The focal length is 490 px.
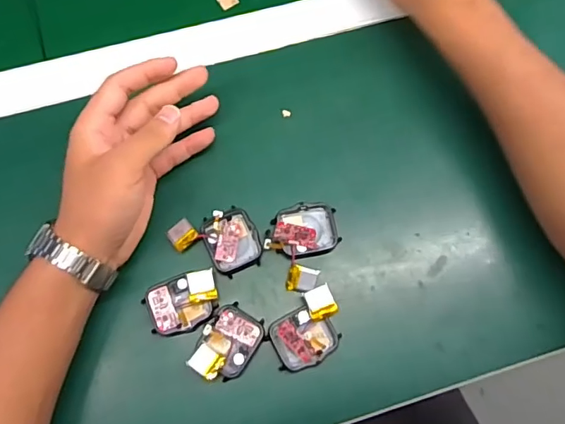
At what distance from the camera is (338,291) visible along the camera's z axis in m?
0.369

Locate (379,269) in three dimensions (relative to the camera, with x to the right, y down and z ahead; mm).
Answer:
(73, 44, 374)

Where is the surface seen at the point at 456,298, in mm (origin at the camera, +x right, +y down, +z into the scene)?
(129, 64, 370)

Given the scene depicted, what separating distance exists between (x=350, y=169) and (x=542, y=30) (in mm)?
233

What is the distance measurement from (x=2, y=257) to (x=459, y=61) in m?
0.384

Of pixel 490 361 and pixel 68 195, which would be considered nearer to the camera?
pixel 68 195

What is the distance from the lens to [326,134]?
0.406 m

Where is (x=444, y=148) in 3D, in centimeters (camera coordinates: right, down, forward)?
(12.9, -5.1, 39.7)

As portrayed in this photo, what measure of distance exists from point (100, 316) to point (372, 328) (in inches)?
7.59

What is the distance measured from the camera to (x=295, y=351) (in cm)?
34.4

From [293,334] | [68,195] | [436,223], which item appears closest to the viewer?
[68,195]

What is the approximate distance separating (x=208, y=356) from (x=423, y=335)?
0.155m

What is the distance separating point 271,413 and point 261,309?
7.1 cm

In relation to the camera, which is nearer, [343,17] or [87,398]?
[87,398]

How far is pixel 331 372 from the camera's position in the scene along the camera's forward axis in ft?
1.157

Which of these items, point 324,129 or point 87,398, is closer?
point 87,398

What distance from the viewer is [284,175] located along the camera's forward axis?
1.303 ft

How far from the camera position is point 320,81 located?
16.26 inches

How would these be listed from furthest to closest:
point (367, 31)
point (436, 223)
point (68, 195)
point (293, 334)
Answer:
1. point (367, 31)
2. point (436, 223)
3. point (293, 334)
4. point (68, 195)

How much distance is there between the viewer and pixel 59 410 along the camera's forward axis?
0.325m

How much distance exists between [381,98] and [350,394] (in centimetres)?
23.3

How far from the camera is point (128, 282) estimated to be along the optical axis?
353mm

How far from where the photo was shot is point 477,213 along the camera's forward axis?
38.6 centimetres
